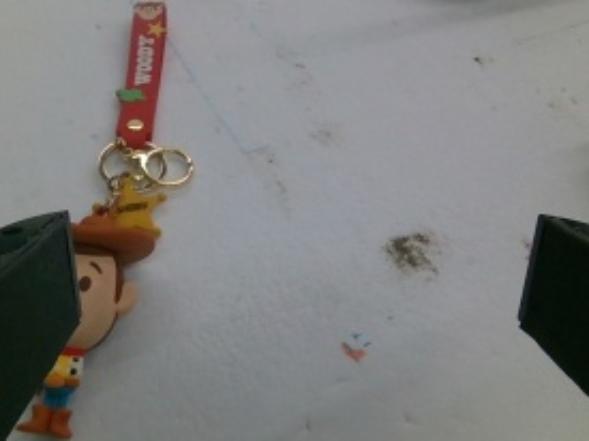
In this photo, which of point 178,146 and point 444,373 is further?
point 178,146

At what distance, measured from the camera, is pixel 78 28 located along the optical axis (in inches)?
10.06

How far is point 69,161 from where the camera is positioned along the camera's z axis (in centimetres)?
20.1

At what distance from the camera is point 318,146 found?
0.755 ft

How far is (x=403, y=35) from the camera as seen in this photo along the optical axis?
298 mm

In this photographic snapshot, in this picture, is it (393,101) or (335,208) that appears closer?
(335,208)

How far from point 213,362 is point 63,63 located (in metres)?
0.182

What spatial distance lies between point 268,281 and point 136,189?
0.070 metres

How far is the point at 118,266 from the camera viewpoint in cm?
16.6

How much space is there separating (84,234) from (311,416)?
0.328ft

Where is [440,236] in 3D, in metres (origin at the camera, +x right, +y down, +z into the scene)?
(0.064, 0.007, 0.211)

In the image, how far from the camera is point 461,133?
0.252 m

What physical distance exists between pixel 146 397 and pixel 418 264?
0.119 m

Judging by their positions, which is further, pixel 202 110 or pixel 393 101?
pixel 393 101

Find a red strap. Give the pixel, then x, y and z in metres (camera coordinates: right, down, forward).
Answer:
(144,71), at (-0.078, -0.077, 0.232)

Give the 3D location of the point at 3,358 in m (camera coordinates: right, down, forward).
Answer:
(-0.043, 0.020, 0.065)

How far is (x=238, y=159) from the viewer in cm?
21.7

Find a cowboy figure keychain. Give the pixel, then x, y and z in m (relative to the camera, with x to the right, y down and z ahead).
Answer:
[97, 287], at (-0.066, 0.023, 0.150)

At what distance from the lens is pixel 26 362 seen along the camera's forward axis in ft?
0.233
